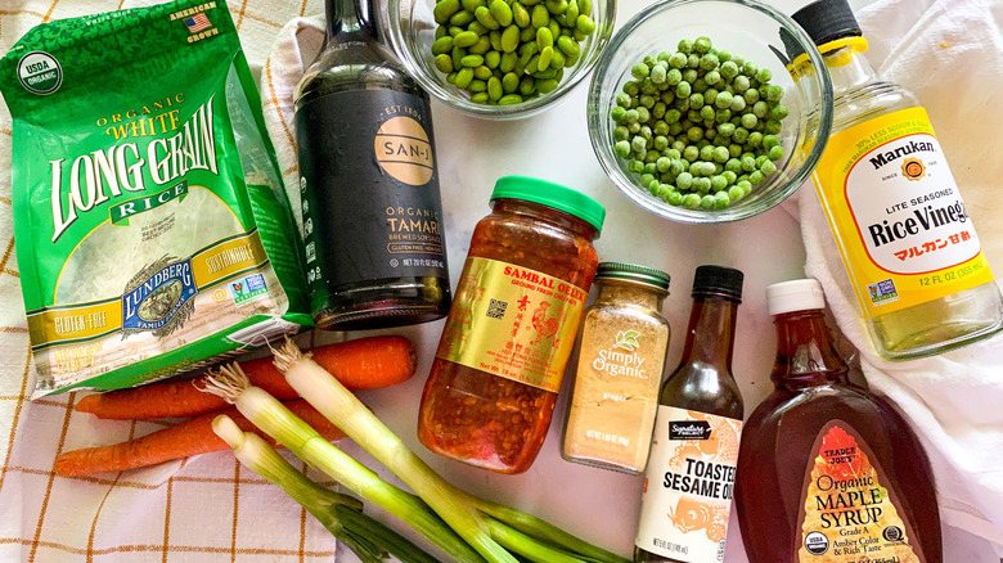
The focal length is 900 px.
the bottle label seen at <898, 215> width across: 6.7 cm
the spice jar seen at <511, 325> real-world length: 15.4 cm
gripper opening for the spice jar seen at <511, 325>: 6.7 cm
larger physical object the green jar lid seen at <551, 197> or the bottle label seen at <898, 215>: The bottle label
